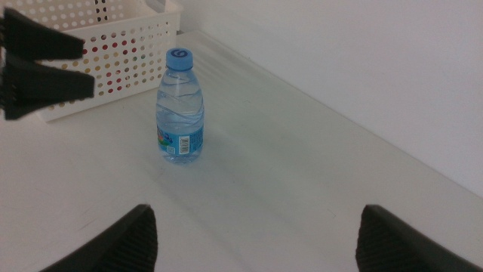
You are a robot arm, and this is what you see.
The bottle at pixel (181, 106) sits 42.9 centimetres from the camera.
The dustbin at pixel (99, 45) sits 50.4 centimetres from the camera.
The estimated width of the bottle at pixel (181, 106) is 6.0 centimetres.
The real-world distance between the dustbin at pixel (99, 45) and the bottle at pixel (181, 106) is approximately 18.0 centimetres.
